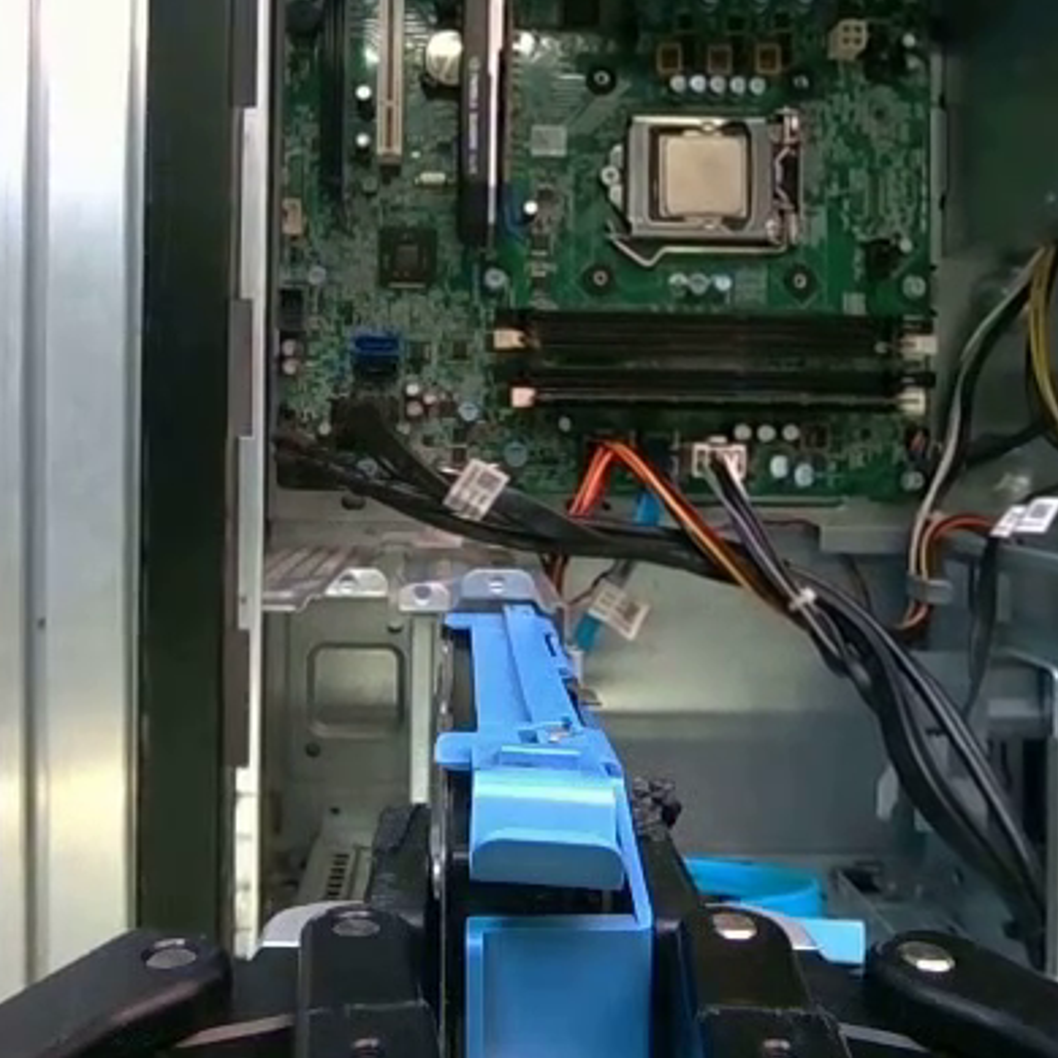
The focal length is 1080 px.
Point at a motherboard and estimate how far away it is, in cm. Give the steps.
Position in the image: (606, 99)
Endpoints: (284, 147), (929, 162)
Span in pixels = sqrt((929 - 284)^2 + (162 - 147)^2) = 645 px
True span: about 24.1 cm
Depth = focal length * true span / span in pixels = 1080 * 24.1 / 645 = 40.4 cm
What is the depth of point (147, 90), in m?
0.240
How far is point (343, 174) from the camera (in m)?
0.393
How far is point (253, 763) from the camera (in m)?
0.249
